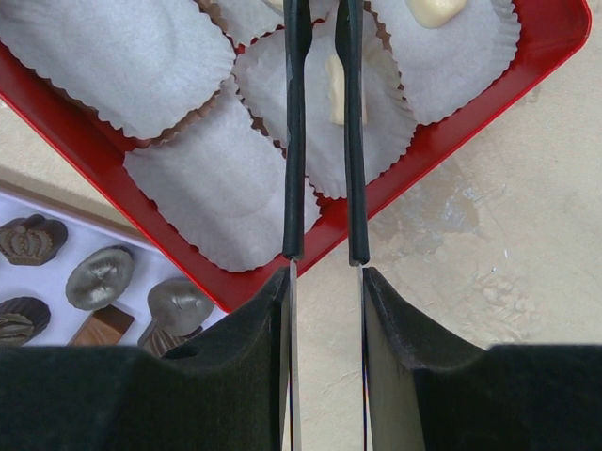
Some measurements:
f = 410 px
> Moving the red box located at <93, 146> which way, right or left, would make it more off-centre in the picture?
Left
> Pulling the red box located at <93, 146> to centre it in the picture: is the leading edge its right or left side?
Right
